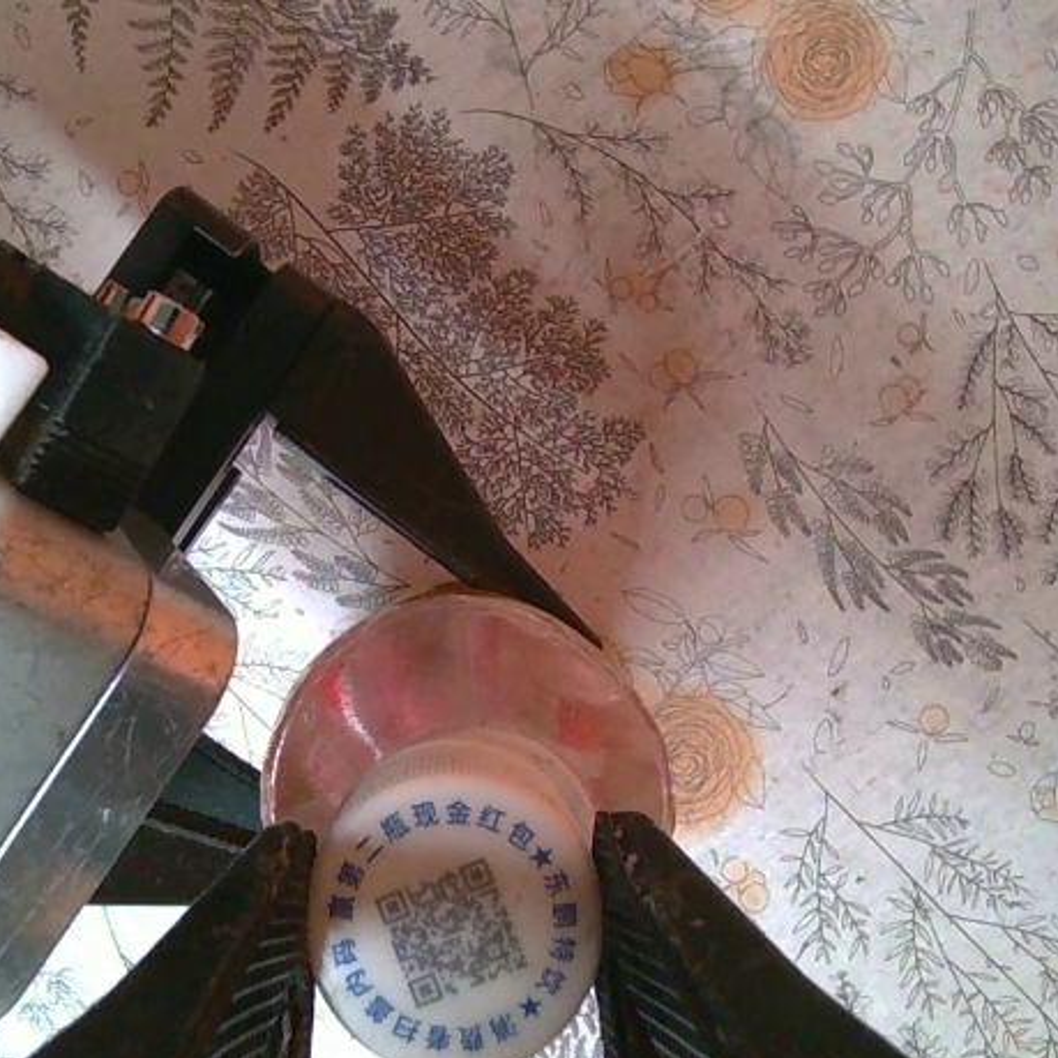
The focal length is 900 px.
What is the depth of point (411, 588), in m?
0.278
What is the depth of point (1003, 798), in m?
0.272
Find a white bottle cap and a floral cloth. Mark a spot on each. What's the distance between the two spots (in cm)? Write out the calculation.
White bottle cap: pixel (457, 916), depth ≈ 8.6 cm
Floral cloth: pixel (768, 298), depth ≈ 27.4 cm
Offset in the image plane ≈ 15.2 cm
Depth offset = 27.4 - 8.6 = 18.8 cm
Total distance = √(offset in the image plane² + depth offset²) = √(15.2² + 18.8²) = 24.2 cm
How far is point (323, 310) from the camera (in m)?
0.138
